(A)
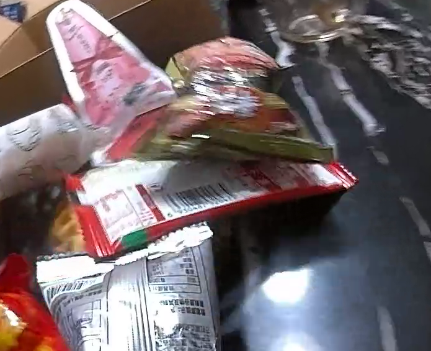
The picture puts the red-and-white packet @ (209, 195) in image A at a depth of 0.16 m.
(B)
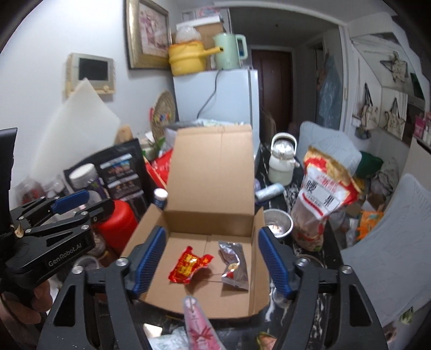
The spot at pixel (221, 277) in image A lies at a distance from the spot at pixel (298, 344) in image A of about 0.05 m.
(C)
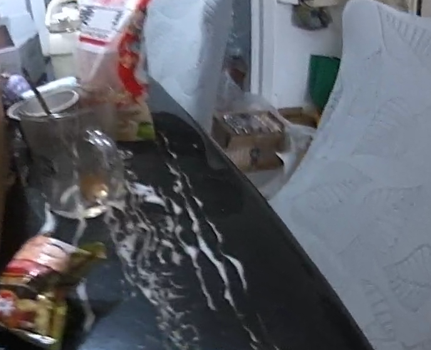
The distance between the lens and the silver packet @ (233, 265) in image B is 0.32 m.
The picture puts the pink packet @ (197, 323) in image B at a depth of 0.19 m.
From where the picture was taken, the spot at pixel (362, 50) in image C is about 0.63 m away.
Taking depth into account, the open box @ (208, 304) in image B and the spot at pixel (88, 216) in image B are 0.30 m apart.
